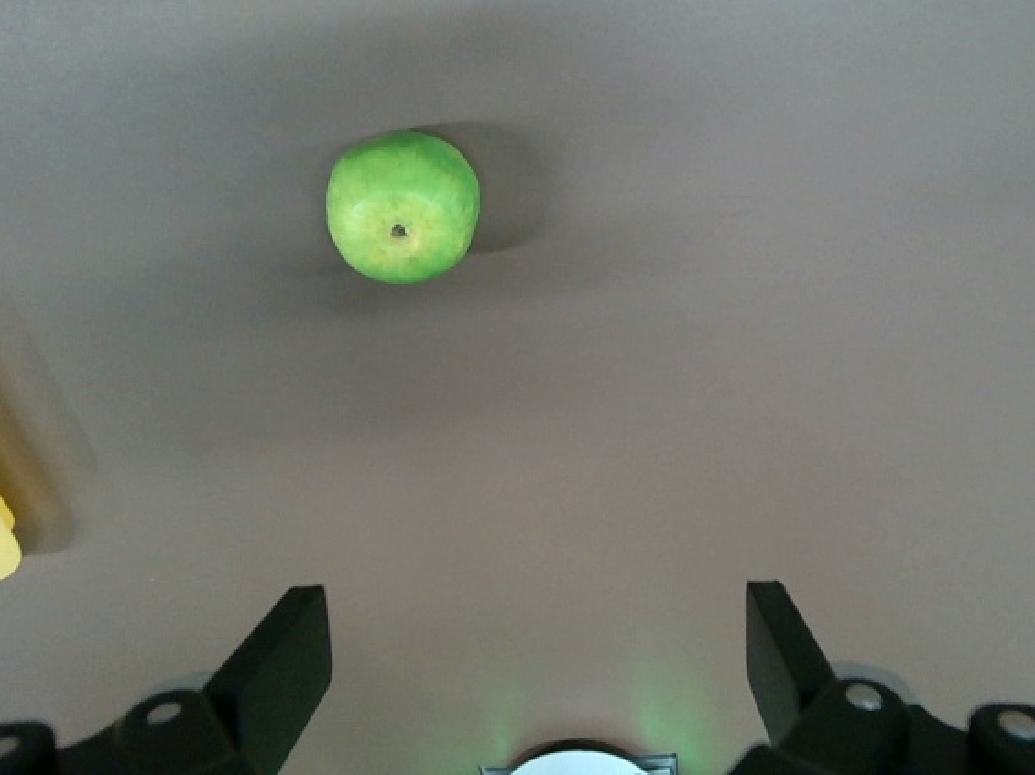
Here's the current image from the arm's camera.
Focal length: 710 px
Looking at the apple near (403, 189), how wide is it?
7.5 centimetres
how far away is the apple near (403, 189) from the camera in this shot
34.2 centimetres
